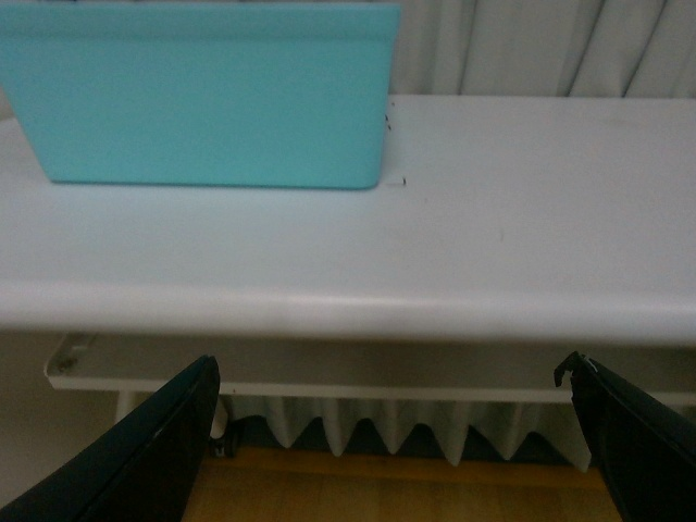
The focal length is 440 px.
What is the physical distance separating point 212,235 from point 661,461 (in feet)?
0.840

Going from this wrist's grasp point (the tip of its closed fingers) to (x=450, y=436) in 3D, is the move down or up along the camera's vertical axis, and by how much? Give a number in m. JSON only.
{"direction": "down", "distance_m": 0.314}

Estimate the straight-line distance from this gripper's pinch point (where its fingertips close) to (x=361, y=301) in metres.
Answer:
0.130

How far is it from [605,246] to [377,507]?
2.463 ft

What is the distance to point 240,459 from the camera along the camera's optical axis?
0.887m

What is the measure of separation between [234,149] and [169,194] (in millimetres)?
61

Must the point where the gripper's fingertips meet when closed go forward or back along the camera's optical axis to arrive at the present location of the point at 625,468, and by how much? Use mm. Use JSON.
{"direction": "back", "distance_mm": 20}

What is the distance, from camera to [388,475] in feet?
2.868

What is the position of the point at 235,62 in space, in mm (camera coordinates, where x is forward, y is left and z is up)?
(277, 72, 131)

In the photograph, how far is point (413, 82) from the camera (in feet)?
1.794

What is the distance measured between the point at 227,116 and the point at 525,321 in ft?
0.759

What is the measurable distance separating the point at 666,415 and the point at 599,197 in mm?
308

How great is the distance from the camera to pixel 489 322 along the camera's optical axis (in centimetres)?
23.2

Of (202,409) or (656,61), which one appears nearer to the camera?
(202,409)

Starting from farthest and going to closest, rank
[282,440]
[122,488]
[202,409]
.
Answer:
[282,440]
[202,409]
[122,488]

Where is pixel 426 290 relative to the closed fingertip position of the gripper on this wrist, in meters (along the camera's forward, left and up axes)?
(0.139, -0.035, 0.008)

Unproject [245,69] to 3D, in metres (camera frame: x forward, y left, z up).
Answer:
(0.279, 0.066, 0.128)

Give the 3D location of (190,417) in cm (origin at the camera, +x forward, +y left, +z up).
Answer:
(8.5, 3.1, -2.9)

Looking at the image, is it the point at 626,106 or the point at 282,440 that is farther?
the point at 282,440

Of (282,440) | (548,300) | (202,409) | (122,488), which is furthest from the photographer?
(282,440)

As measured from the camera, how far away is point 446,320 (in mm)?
232

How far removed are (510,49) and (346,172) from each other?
35.4 cm

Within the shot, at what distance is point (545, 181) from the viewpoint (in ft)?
1.182

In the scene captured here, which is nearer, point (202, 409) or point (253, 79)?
point (202, 409)

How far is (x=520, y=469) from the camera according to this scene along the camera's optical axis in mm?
878

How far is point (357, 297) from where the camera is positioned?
234mm

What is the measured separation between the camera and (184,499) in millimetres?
85
